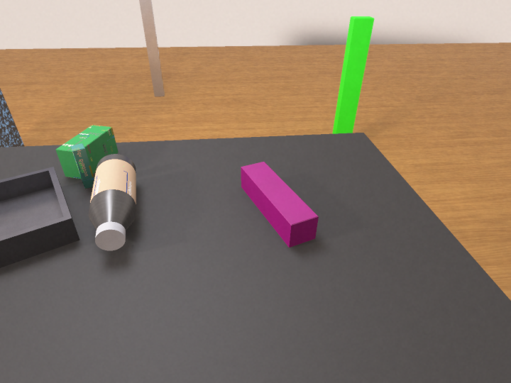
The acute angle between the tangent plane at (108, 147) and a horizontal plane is 90°.
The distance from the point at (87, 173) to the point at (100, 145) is 67 mm.
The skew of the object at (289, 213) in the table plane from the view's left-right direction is 64°.
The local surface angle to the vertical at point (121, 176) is 61°.
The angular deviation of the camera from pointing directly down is 55°.
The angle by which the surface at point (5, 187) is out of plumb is 0°.
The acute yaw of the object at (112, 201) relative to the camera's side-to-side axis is 74°.
